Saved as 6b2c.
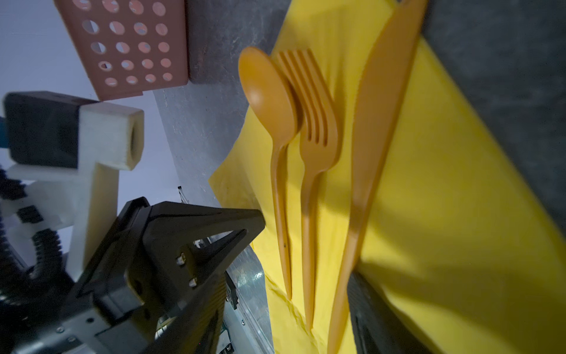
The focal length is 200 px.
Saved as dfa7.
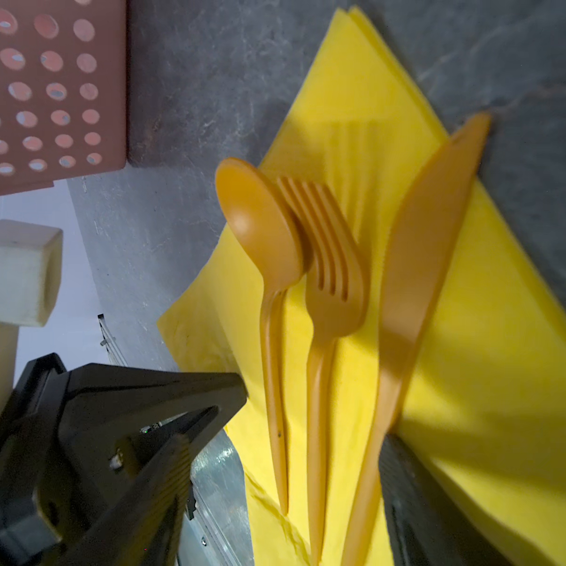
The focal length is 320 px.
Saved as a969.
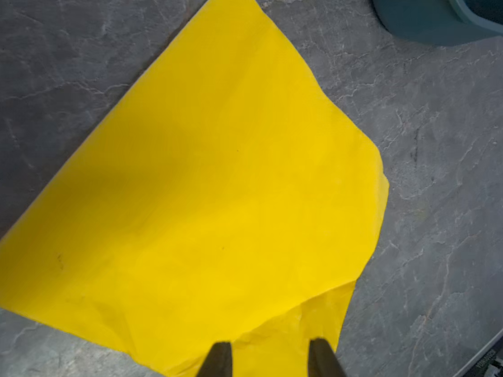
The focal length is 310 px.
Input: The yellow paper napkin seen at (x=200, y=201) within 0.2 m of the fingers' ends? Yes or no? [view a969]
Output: Yes
